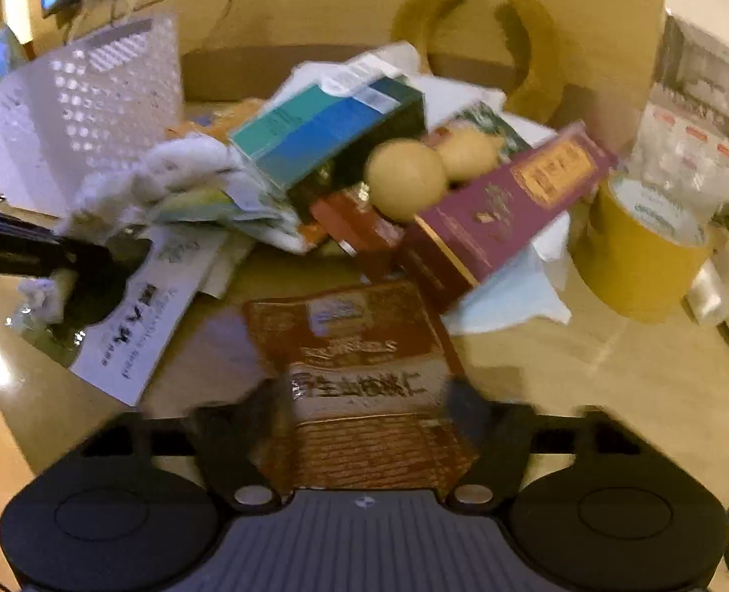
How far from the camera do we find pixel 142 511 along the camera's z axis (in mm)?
45

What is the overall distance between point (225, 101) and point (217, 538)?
0.608m

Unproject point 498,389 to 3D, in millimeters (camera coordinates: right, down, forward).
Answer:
(63, 44, 165)

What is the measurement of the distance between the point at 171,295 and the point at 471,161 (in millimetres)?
182

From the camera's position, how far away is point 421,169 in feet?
0.551

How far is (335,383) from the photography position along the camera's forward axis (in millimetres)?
160

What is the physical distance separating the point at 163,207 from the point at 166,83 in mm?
196

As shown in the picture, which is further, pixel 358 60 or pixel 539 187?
pixel 358 60

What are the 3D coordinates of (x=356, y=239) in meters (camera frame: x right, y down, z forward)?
(-0.005, -0.032, 0.208)

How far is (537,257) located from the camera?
0.191 m

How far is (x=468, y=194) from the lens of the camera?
0.568ft

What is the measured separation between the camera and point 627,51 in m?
0.229

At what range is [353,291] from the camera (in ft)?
0.652

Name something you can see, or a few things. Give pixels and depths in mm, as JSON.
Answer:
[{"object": "pale gourd", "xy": [403, 177], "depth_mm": 170}, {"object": "brown snack packet", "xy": [353, 343], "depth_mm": 176}, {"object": "maroon box", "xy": [518, 198], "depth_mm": 177}, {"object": "yellow cup", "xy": [642, 253], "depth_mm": 167}]

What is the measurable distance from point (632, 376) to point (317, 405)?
16.9cm

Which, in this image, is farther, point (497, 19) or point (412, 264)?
point (497, 19)

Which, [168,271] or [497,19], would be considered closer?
[168,271]

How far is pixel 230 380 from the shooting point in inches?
6.39
